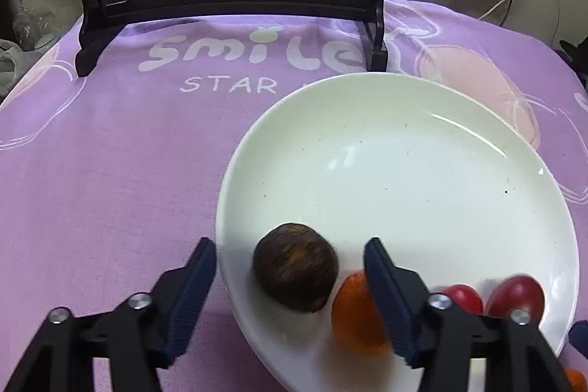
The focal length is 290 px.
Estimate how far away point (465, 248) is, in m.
0.168
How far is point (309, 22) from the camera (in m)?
0.320
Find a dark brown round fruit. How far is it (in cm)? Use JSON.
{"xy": [294, 265], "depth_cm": 12.7}
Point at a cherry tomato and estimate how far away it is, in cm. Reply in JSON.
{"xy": [464, 295], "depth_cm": 11.9}
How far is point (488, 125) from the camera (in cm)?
21.1
